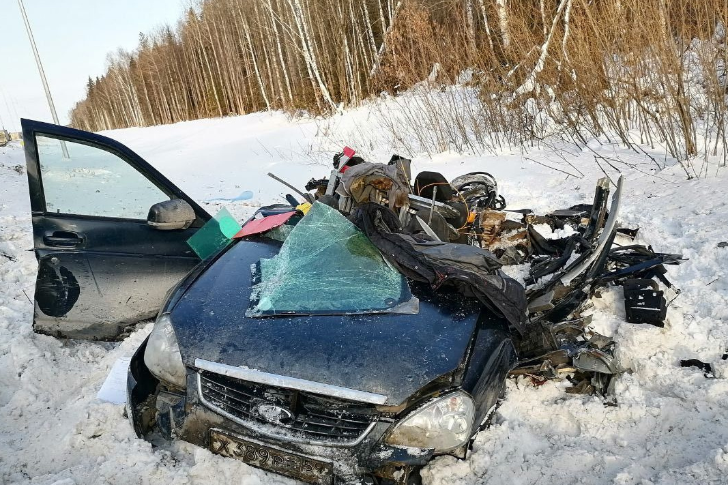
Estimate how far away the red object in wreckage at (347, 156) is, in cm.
406.6
